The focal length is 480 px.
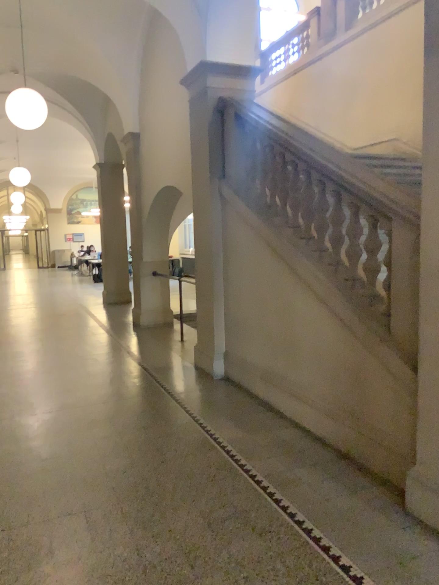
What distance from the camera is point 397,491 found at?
2.82 metres

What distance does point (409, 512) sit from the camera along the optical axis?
102 inches

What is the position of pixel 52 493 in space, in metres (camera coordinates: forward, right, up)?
(2.95, -1.01, -1.26)

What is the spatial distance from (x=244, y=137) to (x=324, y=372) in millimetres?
2437

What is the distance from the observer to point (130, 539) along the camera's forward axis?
249 cm

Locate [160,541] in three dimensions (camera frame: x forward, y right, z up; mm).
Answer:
(2469, -298, -1302)

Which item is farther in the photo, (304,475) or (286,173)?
(286,173)

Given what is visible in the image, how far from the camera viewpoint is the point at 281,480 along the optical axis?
305cm

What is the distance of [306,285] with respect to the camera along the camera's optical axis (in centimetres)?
370

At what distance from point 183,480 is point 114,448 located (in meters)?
0.73

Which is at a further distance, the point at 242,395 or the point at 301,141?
the point at 242,395

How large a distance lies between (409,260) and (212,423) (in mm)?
2140

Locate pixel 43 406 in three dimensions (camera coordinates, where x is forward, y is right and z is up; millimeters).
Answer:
(4477, -1617, -1115)

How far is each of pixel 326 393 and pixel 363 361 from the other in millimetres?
525

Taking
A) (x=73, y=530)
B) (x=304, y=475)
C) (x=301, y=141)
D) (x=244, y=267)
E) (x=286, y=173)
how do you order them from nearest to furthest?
(x=73, y=530) → (x=304, y=475) → (x=301, y=141) → (x=286, y=173) → (x=244, y=267)

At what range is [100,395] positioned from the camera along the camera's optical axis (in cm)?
476

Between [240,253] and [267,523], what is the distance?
2.74 metres

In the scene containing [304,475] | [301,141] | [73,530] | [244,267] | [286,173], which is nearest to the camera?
[73,530]

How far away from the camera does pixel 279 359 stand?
13.8ft

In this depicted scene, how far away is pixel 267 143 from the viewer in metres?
4.39

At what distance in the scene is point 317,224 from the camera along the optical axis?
376 cm

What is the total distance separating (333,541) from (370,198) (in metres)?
2.02

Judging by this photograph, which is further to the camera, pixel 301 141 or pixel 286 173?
pixel 286 173
